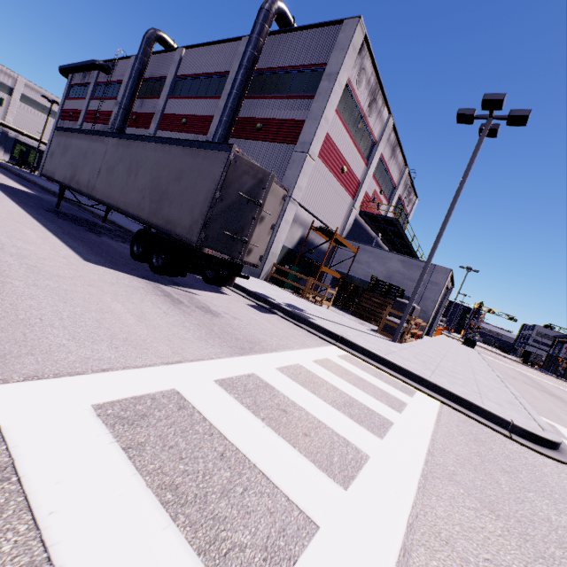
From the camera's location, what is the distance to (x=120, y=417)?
2365 millimetres

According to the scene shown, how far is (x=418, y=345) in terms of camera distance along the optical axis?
46.7 ft

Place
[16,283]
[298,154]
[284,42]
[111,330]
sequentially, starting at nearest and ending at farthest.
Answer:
[111,330] < [16,283] < [298,154] < [284,42]

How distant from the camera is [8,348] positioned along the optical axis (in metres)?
2.67

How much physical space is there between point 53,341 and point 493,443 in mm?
7143

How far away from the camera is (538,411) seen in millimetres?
10594

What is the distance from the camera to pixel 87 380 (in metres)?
2.66

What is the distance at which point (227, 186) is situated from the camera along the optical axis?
7422mm

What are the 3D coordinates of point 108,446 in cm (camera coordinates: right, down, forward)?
(-127, 118, 206)

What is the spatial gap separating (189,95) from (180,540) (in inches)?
1091

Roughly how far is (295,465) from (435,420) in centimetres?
391

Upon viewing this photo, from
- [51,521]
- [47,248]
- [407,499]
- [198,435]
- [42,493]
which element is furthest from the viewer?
[47,248]

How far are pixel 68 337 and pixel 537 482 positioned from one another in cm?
688

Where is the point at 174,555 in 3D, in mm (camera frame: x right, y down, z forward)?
(-597, 1486, 1546)

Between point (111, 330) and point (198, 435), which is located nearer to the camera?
point (198, 435)

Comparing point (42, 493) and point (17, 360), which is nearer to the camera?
point (42, 493)

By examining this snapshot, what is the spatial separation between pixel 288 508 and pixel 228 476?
0.51 m

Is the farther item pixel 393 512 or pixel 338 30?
pixel 338 30

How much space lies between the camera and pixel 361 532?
218cm

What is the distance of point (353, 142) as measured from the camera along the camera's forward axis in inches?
758

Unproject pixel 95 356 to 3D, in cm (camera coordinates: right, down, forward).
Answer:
(-205, 79, 308)

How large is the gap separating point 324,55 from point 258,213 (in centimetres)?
1402

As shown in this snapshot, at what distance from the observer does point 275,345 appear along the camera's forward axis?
598 centimetres
